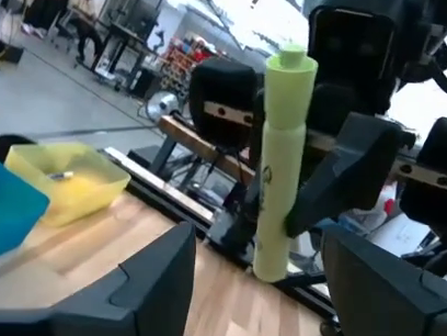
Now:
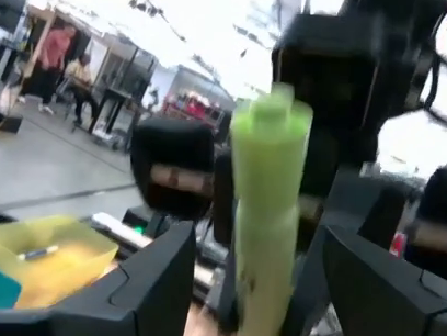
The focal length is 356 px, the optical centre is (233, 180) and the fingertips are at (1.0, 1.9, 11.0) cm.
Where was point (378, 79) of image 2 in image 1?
[395, 40]
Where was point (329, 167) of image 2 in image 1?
[345, 105]
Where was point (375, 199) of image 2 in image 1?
[376, 137]
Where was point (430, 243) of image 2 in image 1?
[419, 178]
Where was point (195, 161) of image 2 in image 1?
[239, 102]
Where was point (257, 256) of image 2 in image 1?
[276, 153]
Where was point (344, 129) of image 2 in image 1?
[363, 79]
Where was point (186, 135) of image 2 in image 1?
[238, 77]
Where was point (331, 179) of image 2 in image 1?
[344, 117]
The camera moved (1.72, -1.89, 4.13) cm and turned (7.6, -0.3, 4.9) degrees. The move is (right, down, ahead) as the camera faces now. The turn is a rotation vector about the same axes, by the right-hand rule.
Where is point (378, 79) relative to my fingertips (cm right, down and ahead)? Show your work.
Match in image 1: (395, 40)
Lens distortion: too large to triangulate
Depth: about 16.0 cm
Right of the camera = (x - centre x) * depth / focal length = (378 - 233) * 16.0 / 356 = 6.5 cm
Down from the camera = (y - centre y) * depth / focal length = (79 - 180) * 16.0 / 356 = -4.5 cm
Offset = (right, down, depth) - fingertips = (6.5, -4.5, 16.0) - (1.0, 1.9, 11.0) = (5.5, -6.4, 5.0) cm
Between the fingers? no
